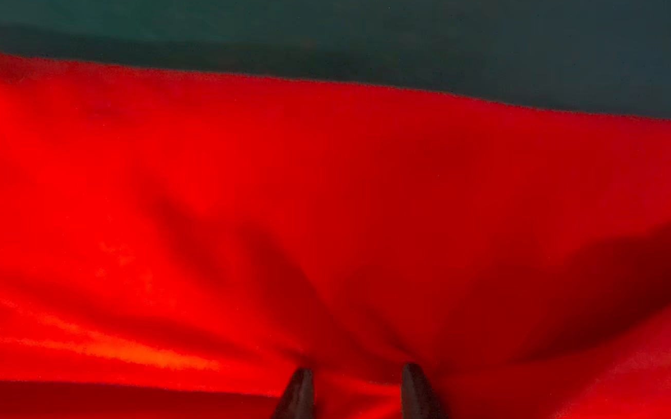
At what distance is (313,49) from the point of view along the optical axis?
0.249ft

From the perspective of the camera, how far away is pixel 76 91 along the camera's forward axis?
0.236ft

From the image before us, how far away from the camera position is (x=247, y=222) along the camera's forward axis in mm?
79

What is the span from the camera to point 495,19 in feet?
0.246

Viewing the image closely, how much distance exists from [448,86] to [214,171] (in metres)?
0.056

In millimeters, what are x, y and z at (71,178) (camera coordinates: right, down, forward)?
(-56, -6, 76)

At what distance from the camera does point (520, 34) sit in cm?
7.6

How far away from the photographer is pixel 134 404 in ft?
0.299

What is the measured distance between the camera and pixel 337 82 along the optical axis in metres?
0.078

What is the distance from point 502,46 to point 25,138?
0.340 ft

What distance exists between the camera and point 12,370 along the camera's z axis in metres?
0.087

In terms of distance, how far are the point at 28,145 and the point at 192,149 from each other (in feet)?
0.107

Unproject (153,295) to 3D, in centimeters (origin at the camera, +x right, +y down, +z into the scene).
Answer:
(-4.2, 1.9, 8.2)

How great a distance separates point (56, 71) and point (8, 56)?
0.011 m

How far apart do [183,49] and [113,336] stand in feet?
0.211

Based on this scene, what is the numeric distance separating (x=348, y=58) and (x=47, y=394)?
4.19 inches

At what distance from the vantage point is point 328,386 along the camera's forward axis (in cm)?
9.0

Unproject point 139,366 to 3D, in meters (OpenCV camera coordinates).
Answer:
(-0.048, 0.036, 0.088)
